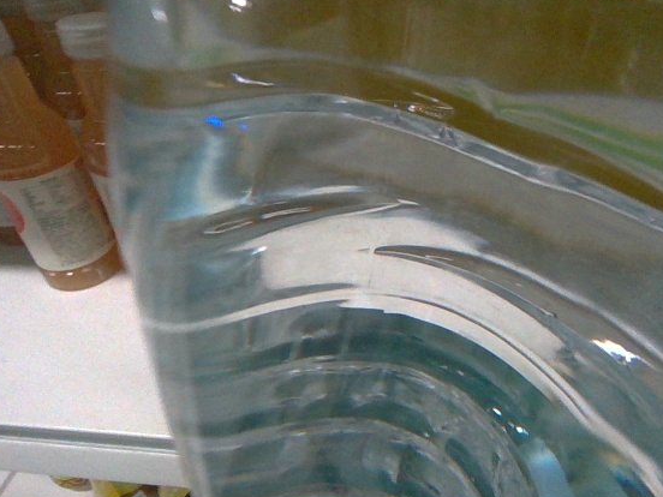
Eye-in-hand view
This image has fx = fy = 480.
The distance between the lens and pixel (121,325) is 0.365 m.
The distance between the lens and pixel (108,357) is 0.344 m.
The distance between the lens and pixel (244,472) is 0.067 m.
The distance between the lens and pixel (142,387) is 0.323 m.
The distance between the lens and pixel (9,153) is 0.329 m.
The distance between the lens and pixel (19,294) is 0.397 m.
